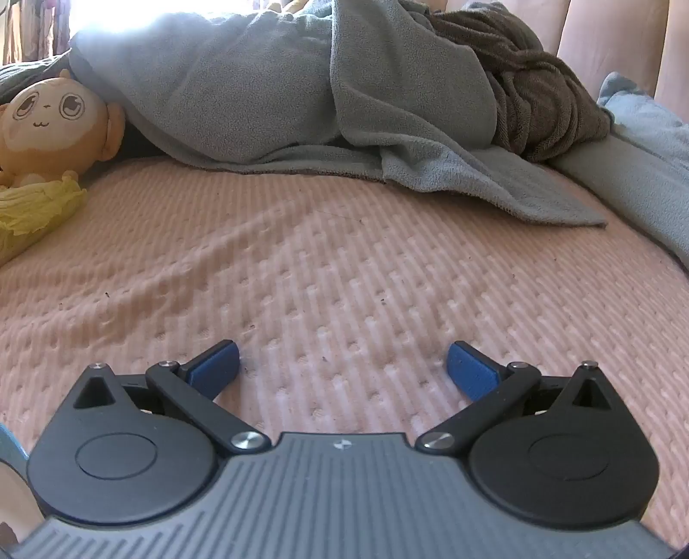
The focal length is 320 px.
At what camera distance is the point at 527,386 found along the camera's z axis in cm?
7.3

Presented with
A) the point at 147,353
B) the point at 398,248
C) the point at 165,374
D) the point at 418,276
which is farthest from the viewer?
the point at 398,248

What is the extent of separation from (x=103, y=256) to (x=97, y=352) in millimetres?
91

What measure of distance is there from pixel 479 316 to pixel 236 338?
0.417 ft

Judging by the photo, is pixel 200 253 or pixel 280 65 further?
pixel 280 65

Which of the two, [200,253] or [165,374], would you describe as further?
[200,253]

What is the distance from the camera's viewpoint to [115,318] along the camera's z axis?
0.146m

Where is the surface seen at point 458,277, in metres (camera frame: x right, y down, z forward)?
(0.070, 0.004, 0.188)

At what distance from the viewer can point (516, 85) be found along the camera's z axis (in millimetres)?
354

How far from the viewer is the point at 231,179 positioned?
0.964 ft

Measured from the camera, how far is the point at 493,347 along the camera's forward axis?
5.74 inches

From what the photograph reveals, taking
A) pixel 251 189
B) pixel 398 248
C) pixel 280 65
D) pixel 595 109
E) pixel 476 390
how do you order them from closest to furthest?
1. pixel 476 390
2. pixel 398 248
3. pixel 251 189
4. pixel 280 65
5. pixel 595 109

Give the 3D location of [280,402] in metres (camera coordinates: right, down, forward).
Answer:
(-0.026, 0.054, 0.123)

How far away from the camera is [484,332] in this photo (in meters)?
0.155

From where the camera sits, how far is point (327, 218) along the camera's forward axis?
0.763ft

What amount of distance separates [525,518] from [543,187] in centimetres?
33.1

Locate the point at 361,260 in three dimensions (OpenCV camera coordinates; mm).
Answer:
(10, -6, 198)

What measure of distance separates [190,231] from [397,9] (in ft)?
1.128

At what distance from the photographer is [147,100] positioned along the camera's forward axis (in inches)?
10.97

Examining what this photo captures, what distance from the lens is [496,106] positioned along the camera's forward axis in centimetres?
33.1

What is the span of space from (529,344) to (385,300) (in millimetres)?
82

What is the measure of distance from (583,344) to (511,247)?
9.5 centimetres

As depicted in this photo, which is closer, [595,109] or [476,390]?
[476,390]
